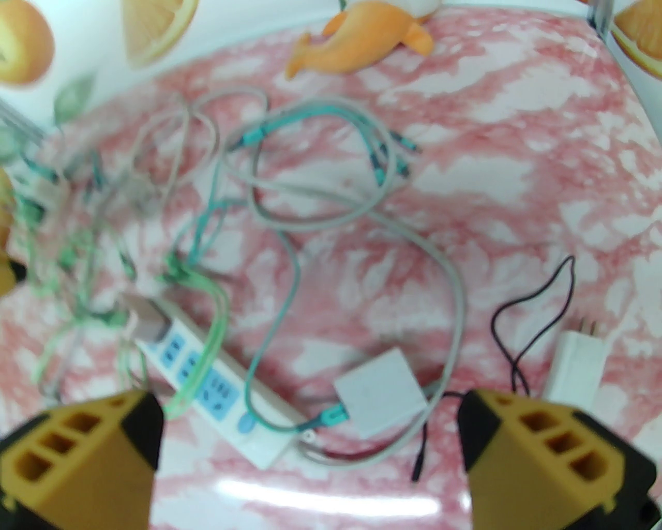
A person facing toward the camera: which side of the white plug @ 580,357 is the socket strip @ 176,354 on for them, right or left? Right.
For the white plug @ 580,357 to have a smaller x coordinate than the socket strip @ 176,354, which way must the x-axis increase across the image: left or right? Left.
